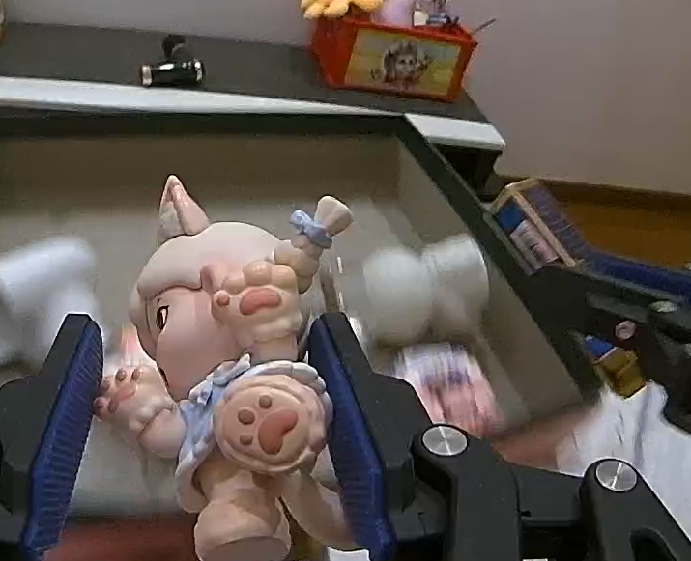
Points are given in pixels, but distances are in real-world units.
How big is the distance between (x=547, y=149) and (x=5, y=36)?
1.575m

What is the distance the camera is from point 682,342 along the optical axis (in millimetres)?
138

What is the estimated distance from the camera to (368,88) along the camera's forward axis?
1.245 meters

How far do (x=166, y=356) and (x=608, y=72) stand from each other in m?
1.875

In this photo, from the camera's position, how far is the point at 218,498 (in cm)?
10.2

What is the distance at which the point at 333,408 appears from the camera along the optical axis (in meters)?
0.102

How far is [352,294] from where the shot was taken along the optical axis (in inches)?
12.39

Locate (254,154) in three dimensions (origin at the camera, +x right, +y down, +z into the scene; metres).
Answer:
(-0.056, -0.079, 0.363)

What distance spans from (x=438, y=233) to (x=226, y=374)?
0.278m

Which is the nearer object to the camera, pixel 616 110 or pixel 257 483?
pixel 257 483

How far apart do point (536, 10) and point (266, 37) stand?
750 millimetres

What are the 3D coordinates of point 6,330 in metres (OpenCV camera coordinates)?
(-0.143, 0.026, 0.226)

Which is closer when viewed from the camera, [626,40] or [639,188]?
[626,40]

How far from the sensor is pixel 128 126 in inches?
12.39

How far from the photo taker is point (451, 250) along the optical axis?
0.303 m

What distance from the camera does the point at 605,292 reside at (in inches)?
6.66

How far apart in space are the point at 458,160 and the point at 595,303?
3.762ft

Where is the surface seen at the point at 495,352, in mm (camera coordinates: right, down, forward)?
(85, 42, 326)

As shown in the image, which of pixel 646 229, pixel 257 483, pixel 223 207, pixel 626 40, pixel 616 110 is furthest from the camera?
pixel 646 229

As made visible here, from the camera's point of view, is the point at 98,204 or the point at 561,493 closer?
the point at 561,493

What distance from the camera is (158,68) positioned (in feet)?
3.340

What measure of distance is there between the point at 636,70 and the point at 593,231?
53.5 cm

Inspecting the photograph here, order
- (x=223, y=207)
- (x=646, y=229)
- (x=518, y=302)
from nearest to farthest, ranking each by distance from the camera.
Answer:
(x=518, y=302) → (x=223, y=207) → (x=646, y=229)
